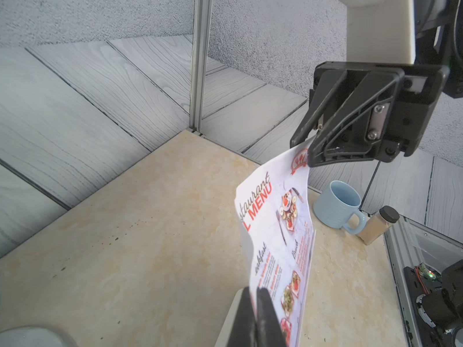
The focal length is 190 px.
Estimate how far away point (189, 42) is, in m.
0.53
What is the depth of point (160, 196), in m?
0.45
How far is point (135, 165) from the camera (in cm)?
48.6
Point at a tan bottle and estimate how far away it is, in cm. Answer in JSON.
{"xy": [386, 216], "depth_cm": 46.8}
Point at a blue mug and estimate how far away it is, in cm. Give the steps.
Pixel: (336, 205)
Edges: (330, 226), (356, 192)
Span in the image = √((356 − 330)² + (226 − 192)²) = 43 px
Actual span ≈ 11.4 cm
Distance = focal length × actual span ÷ span in the image = 190 × 11.4 ÷ 43 = 50.4 cm
